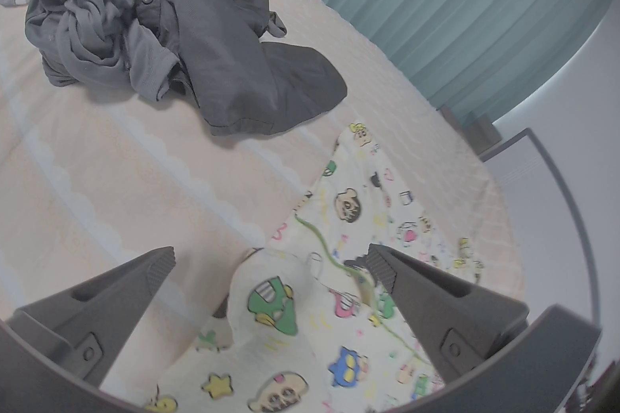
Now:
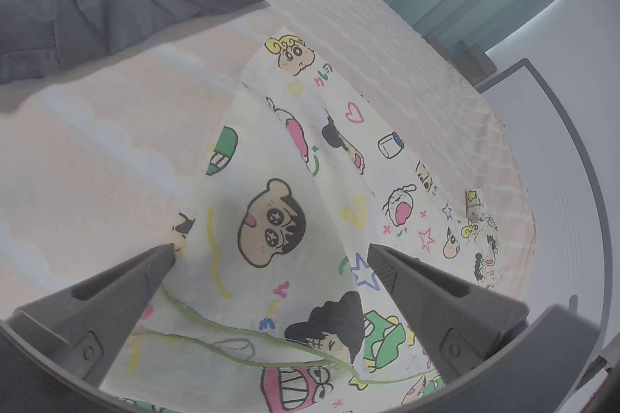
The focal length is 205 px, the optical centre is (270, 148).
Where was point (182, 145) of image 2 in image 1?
[322, 184]
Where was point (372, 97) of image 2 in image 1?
[397, 167]
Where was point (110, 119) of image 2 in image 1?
[288, 165]
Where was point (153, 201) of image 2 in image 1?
[315, 207]
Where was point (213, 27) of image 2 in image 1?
[320, 117]
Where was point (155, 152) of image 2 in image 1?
[311, 185]
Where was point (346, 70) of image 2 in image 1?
[383, 148]
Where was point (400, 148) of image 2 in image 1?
[411, 201]
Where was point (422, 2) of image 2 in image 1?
[440, 77]
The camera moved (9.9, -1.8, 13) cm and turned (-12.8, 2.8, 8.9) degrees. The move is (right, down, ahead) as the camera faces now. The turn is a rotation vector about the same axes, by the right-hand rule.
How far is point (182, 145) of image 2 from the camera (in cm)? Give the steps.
Same point in image 1: (322, 184)
Lens distortion: small
Corrected for the turn = (322, 184) rotated by (12.8, -2.8, -8.9) degrees = (312, 130)
Parallax in x = 312 - 182 = 130 px
Pixels from centre = 312 - 270 = 42 px
Depth = (focal length * move right - pixels from centre * move ahead) / parallax = (205 * 9.9 - 42 * 13) / 130 = (2029.5 - 546) / 130 = 1483.5 / 130 = 11.4 cm
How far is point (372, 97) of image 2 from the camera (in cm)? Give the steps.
Same point in image 1: (397, 167)
Lens distortion: too large to triangulate
Depth ≈ 23.0 cm
